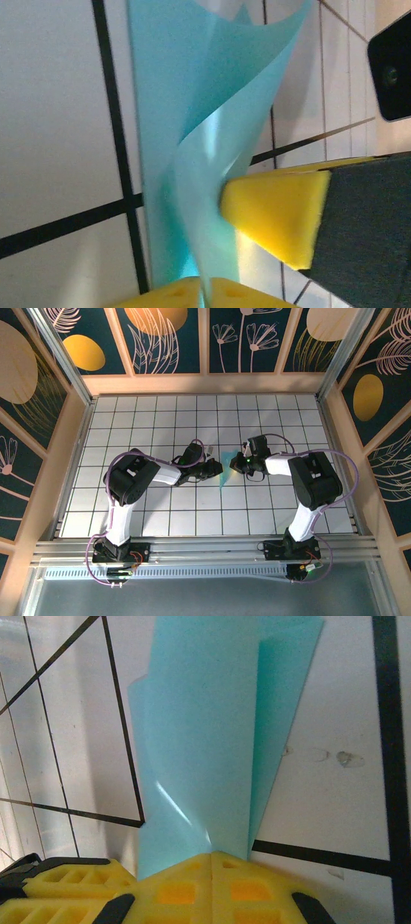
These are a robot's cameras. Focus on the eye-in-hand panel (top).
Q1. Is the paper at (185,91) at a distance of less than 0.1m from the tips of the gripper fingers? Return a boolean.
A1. true

